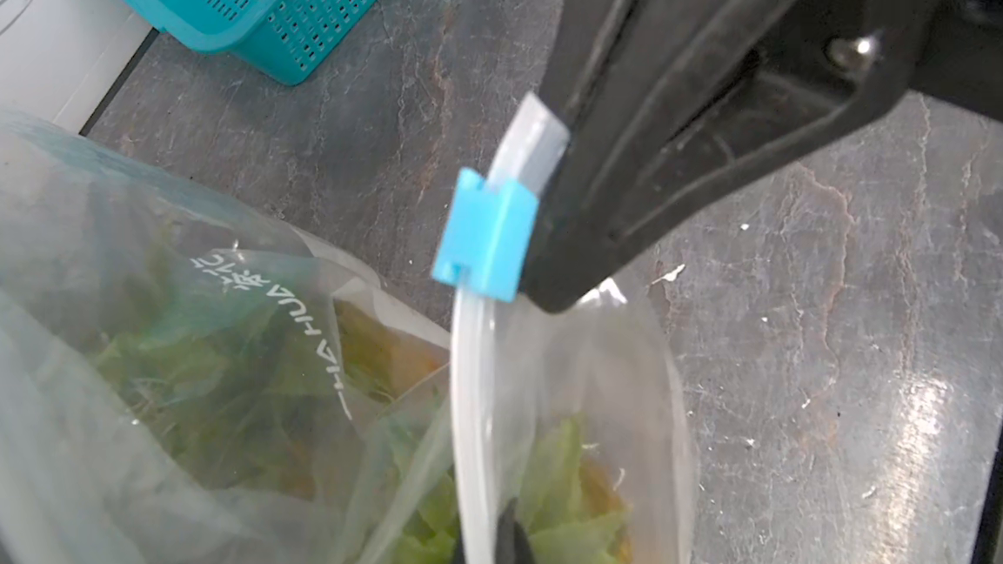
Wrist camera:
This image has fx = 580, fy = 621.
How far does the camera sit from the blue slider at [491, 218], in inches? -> 3.0 in
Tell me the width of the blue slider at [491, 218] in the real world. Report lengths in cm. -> 1.1 cm
